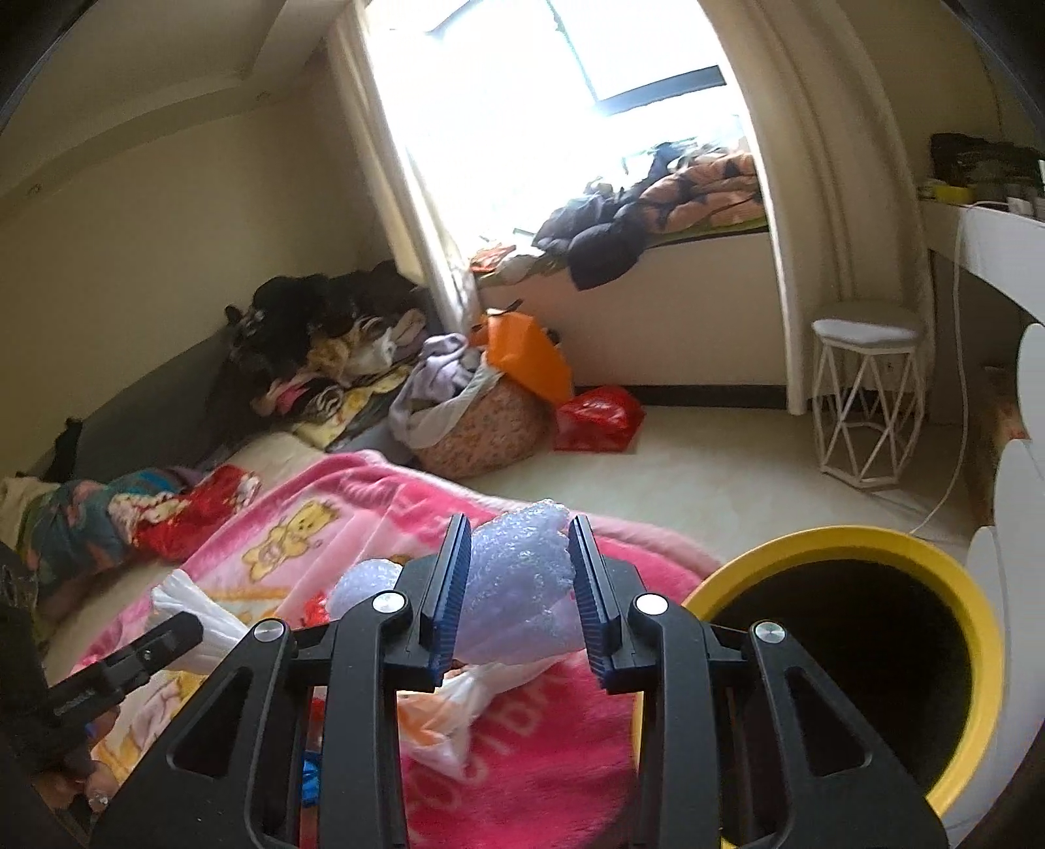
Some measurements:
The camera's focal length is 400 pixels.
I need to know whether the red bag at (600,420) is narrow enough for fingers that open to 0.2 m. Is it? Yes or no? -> No
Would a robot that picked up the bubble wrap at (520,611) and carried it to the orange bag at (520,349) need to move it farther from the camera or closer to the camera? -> farther
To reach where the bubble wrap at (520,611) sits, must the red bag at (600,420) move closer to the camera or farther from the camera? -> closer
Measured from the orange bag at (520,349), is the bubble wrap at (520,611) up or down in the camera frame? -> down
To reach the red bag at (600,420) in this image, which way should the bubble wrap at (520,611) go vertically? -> up
